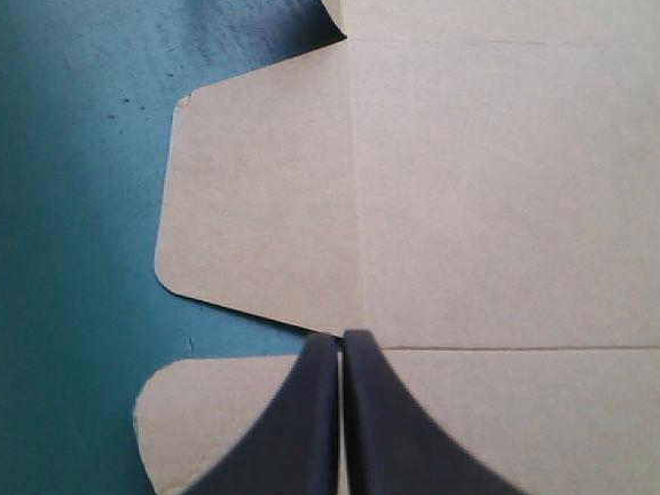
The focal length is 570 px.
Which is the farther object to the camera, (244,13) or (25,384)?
(244,13)

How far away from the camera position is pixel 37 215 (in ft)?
0.893

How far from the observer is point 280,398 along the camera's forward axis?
0.297 feet

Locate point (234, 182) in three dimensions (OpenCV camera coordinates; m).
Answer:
(-0.049, -0.033, 0.290)

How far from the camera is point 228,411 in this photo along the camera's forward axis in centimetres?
23.7

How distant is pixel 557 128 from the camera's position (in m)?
0.326

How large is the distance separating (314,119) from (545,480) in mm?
207

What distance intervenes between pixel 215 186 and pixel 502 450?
18.0 cm

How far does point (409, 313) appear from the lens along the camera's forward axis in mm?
264

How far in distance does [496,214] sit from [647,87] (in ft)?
0.485

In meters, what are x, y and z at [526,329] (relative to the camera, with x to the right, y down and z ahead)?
(0.091, 0.038, 0.266)

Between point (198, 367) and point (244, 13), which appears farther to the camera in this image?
point (244, 13)

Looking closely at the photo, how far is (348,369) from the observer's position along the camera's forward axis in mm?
100

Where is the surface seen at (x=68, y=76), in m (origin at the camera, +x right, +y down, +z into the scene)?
(-0.145, -0.095, 0.315)

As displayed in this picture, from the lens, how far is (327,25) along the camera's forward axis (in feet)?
1.155

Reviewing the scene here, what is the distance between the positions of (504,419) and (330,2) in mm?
256

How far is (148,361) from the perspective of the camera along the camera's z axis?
24.4 cm

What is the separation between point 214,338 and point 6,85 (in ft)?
0.615

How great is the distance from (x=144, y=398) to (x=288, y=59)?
0.207 meters

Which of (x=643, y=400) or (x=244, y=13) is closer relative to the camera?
(x=643, y=400)

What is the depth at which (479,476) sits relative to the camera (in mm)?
69
